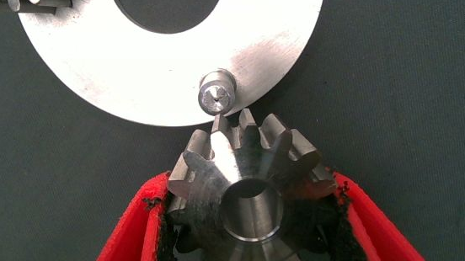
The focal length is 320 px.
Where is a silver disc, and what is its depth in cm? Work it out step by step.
Location: (136, 73)
Opposite edges: (57, 11), (318, 11)
Apparent size = 318 − 57 = 261 px
Real size ≈ 11.5 cm
Depth = focal length × real size / apparent size = 320 × 11.5 / 261 = 14.1 cm
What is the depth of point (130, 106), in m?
0.152
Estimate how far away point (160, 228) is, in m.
0.072
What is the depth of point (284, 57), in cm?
14.6
